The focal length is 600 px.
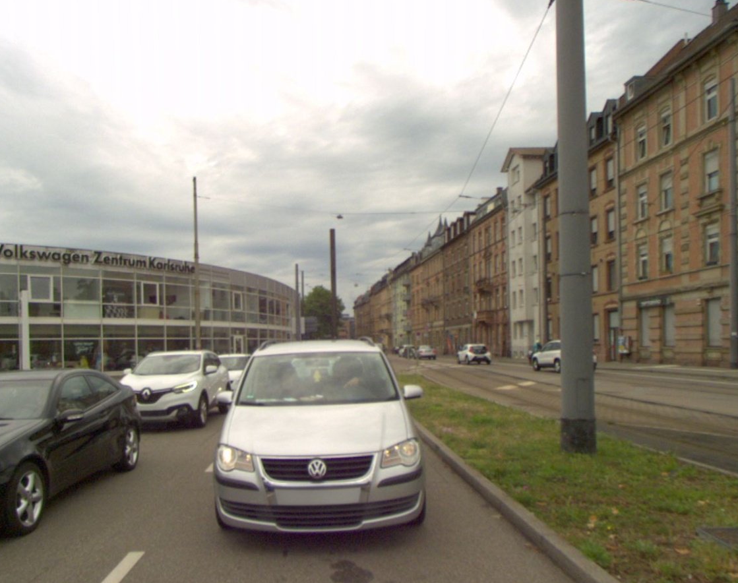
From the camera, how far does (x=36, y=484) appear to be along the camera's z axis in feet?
16.2

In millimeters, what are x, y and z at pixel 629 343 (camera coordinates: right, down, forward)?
(15334, 3367, 38119)

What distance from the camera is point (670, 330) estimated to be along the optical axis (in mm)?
35264

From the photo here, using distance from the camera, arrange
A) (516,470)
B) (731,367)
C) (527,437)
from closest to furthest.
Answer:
(516,470)
(527,437)
(731,367)

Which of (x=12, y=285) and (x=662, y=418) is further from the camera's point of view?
(x=12, y=285)

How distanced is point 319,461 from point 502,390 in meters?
16.8

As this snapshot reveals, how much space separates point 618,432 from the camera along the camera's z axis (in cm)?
1121

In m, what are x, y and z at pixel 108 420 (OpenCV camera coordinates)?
(-3.16, 1.55, 6.77)

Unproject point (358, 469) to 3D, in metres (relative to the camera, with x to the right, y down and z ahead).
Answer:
(-0.11, 1.33, 4.35)

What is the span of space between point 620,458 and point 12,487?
7.15m

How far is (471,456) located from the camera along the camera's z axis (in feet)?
26.4

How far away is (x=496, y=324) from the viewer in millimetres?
63419

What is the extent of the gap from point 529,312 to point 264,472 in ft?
168

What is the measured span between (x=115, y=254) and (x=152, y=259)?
246 cm

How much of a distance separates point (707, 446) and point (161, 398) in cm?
917

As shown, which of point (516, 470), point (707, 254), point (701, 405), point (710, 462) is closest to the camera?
point (516, 470)

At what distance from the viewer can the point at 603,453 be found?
852 centimetres

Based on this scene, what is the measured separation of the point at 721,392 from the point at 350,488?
18617 mm

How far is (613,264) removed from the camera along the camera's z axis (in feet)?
136

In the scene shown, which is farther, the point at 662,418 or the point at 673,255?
the point at 673,255

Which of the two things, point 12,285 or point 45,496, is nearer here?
point 45,496

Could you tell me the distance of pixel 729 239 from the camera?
30366 millimetres

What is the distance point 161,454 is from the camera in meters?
9.36
